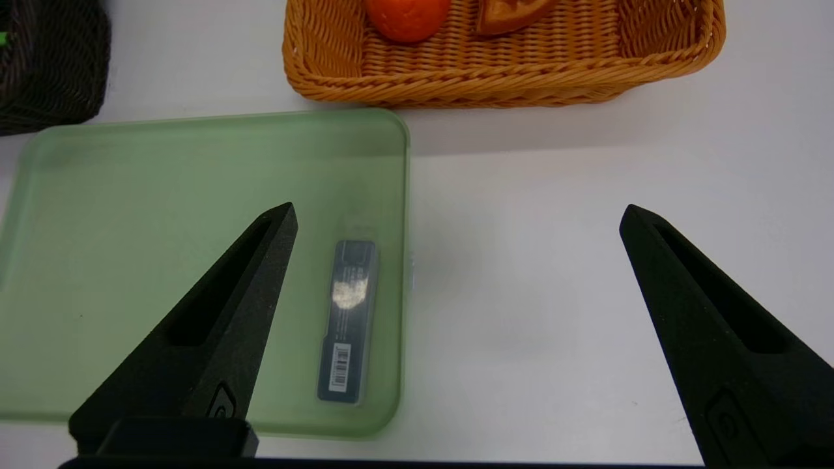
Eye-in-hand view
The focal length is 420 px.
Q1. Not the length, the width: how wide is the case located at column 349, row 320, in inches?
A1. 1.3 inches.

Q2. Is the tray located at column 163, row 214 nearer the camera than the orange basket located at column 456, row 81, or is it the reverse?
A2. The orange basket.

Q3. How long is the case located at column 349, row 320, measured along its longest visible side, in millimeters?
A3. 121 millimeters.

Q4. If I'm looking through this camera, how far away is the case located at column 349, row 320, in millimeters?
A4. 320 millimeters.

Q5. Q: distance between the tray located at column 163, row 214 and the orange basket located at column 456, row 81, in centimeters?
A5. 28.7 centimeters.

